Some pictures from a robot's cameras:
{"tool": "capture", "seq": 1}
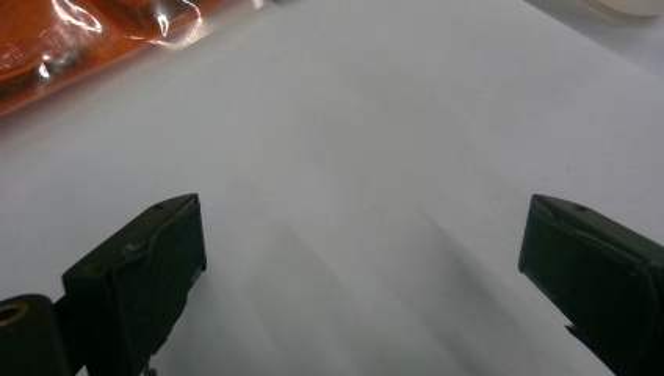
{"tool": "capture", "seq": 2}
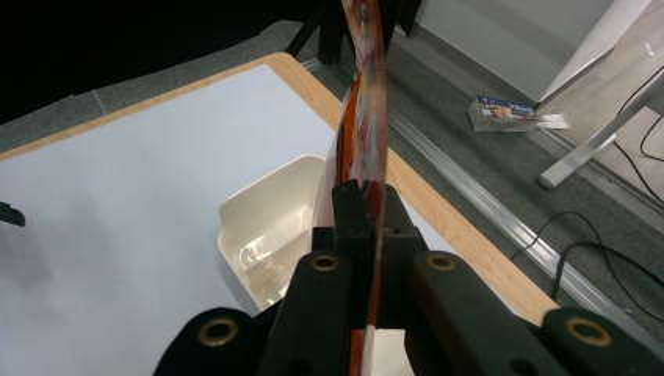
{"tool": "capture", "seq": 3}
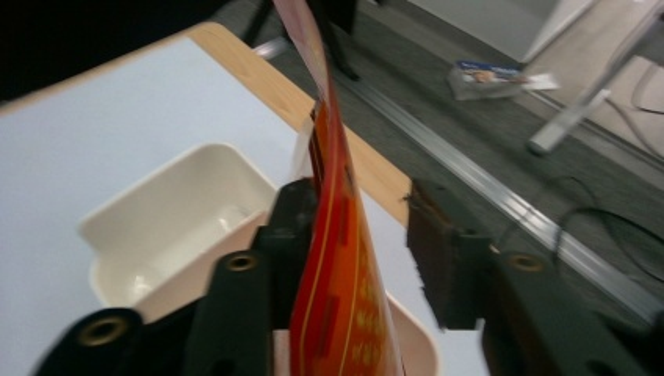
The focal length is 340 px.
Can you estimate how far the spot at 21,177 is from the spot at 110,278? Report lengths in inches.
7.5
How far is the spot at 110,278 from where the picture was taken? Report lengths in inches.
10.5
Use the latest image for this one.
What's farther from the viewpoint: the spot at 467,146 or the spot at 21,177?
spot at 467,146
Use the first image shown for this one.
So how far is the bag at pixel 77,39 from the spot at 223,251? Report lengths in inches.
4.2
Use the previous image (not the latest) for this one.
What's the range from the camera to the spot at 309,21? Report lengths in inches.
57.3
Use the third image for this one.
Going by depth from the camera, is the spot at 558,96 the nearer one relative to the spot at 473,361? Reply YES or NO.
NO
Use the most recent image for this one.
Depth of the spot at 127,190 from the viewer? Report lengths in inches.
9.6
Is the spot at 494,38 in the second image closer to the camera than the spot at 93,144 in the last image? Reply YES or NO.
NO
